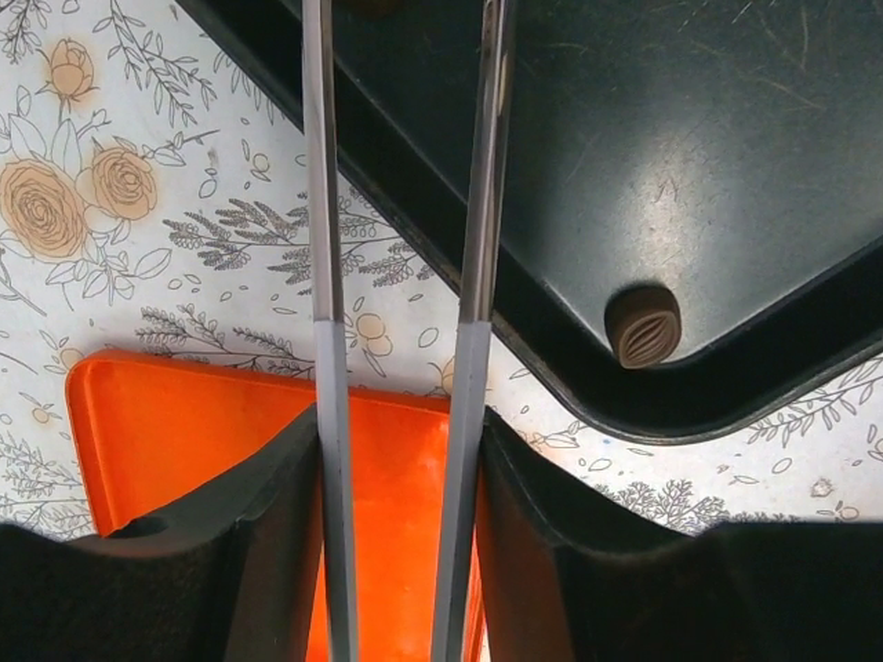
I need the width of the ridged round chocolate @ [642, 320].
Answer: 2.1 centimeters
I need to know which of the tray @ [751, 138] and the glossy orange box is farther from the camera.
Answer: the glossy orange box
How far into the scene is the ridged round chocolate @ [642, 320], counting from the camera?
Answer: 17.7 centimeters
